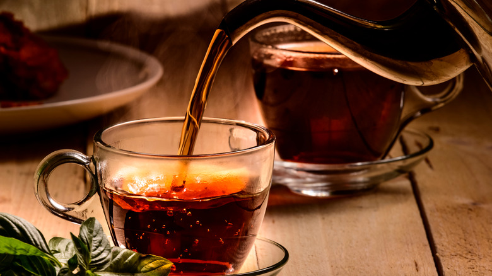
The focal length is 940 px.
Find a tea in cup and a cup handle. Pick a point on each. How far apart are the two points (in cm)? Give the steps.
Tea in cup: at (329, 104), depth ≈ 56.9 cm
Cup handle: at (44, 193), depth ≈ 46.6 cm
Offset across the image ≈ 15.7 cm
Depth offset = 56.9 − 46.6 = 10.3 cm
Distance = √(offset across the image² + depth offset²) = √(15.7² + 10.3²) = 18.8 cm
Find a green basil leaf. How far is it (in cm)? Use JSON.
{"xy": [96, 243], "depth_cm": 41.6}
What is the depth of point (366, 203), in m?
0.58
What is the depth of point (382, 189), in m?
0.61
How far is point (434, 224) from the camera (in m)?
0.55
